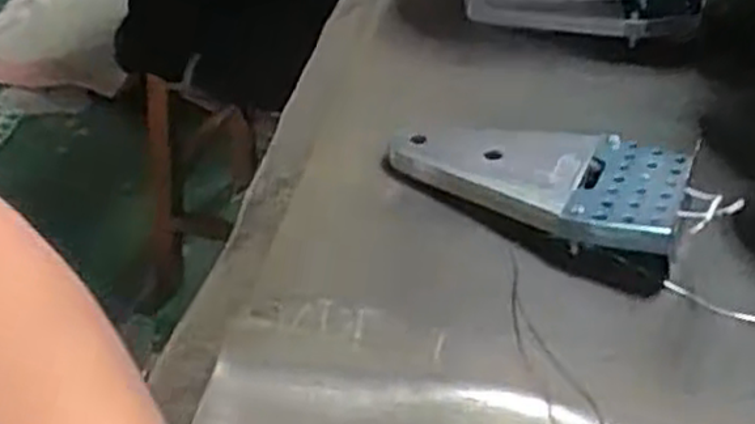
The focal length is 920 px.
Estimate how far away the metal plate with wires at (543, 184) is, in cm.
40.9
